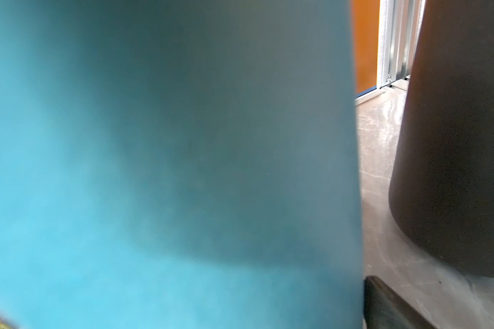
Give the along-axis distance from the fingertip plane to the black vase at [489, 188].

It's 4.0 cm.

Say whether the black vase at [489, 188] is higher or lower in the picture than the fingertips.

In the picture, the black vase at [489, 188] appears higher than the fingertips.

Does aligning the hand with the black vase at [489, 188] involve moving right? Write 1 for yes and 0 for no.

1

